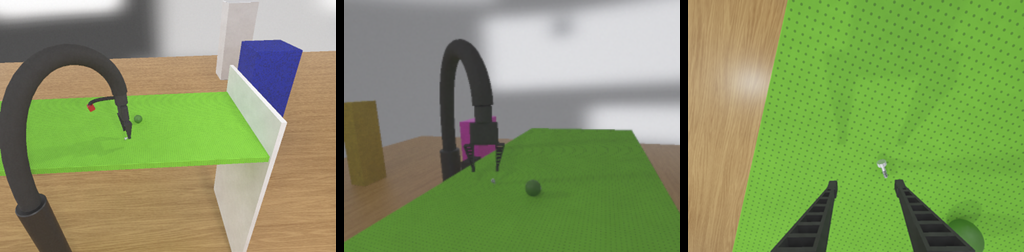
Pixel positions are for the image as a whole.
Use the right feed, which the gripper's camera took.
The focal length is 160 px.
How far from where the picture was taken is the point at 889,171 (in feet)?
0.72

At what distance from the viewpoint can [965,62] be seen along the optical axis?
0.17 metres

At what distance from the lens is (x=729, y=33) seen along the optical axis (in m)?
1.02

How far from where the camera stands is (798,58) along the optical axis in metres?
0.18

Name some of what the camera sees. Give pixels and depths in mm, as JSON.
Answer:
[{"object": "bolt", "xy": [882, 165], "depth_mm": 204}, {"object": "ball", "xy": [969, 233], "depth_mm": 205}]

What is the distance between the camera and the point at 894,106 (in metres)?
0.19

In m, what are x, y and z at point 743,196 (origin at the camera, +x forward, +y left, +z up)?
(1.410, 0.968, -0.607)

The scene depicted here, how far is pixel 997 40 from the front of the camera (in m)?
0.17

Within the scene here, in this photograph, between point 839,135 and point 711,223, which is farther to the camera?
point 711,223

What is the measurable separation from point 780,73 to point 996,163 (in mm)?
287

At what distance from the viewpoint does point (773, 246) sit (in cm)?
27.4

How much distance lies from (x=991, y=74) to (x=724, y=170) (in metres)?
1.73

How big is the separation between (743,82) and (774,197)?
1.15 metres

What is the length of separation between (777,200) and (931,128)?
239 mm

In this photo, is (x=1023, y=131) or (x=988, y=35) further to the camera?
(x=1023, y=131)

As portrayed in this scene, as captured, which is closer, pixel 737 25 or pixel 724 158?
pixel 737 25

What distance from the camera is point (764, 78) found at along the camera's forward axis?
109.7 cm

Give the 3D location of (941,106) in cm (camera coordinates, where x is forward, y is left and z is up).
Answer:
(19.1, -9.9, 2.3)
